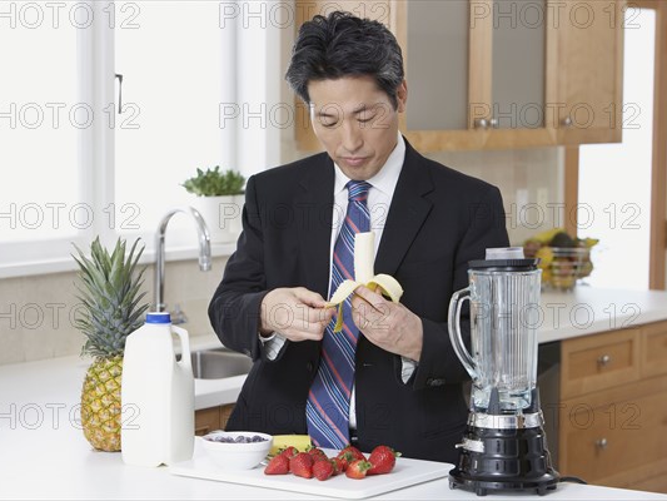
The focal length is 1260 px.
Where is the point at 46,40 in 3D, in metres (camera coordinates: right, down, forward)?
(-0.81, -0.59, 3.57)

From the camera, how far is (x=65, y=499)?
195 cm

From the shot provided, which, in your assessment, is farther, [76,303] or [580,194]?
[580,194]

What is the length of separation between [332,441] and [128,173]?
1744mm

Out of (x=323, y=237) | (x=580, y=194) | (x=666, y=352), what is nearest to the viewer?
(x=323, y=237)

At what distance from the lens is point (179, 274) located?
3.87 meters

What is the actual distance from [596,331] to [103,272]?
2.14 metres

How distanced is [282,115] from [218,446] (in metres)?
2.20

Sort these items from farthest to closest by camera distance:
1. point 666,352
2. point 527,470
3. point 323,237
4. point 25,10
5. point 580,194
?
point 580,194 → point 666,352 → point 25,10 → point 323,237 → point 527,470

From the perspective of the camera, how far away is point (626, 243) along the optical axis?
18.8 ft

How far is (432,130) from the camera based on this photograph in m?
4.10

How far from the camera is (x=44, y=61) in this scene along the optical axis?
357 cm

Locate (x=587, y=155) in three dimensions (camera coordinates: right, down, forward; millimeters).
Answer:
(1113, -414, 5497)

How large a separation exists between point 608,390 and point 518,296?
216 cm

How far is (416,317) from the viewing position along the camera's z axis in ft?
7.19

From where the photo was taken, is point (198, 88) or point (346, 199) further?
point (198, 88)

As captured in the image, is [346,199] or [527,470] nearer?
[527,470]

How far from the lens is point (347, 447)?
2.16 metres

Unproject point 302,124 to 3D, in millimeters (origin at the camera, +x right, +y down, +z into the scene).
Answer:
(-103, -414, 4137)

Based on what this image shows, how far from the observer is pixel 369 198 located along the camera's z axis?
2.42 m

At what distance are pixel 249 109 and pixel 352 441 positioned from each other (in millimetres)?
2019

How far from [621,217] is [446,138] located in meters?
1.91

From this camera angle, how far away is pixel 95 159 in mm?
3710
